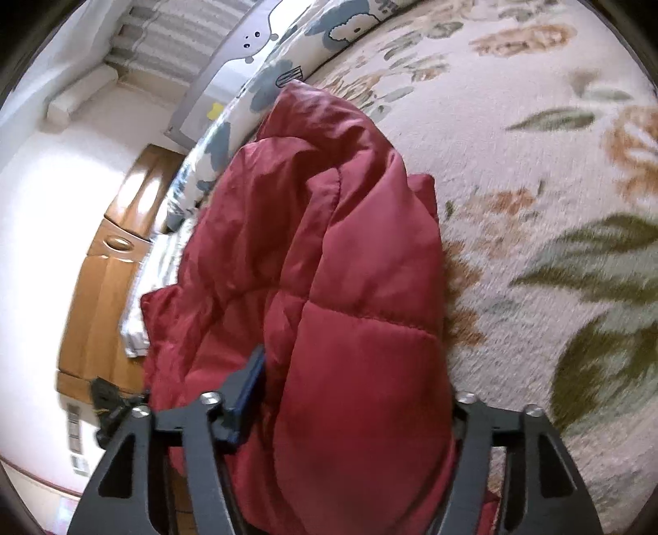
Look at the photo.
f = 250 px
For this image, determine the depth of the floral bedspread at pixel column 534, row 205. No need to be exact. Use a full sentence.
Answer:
From where the picture was taken, the floral bedspread at pixel column 534, row 205 is about 11 cm away.
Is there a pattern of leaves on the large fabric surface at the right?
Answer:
Yes, there is
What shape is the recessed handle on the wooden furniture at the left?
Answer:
Oval
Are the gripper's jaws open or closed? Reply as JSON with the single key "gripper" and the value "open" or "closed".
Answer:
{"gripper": "open"}
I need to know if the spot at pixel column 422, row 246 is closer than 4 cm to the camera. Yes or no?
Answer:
no
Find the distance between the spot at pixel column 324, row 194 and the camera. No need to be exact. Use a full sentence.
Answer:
The spot at pixel column 324, row 194 lies at roughly 11 cm from the camera.
